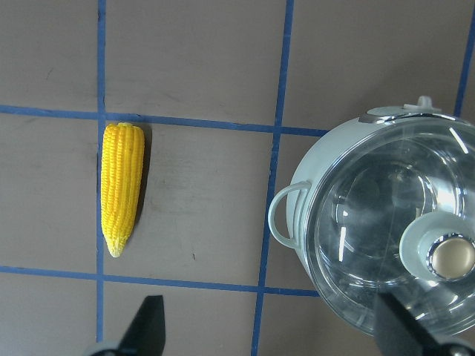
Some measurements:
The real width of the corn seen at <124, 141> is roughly 4.7 centimetres.
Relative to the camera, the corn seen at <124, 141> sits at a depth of 43.0 centimetres.
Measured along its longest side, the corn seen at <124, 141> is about 18.6 centimetres.
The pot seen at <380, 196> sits 44.0 centimetres from the camera.
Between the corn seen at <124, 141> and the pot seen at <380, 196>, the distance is 33.2 centimetres.
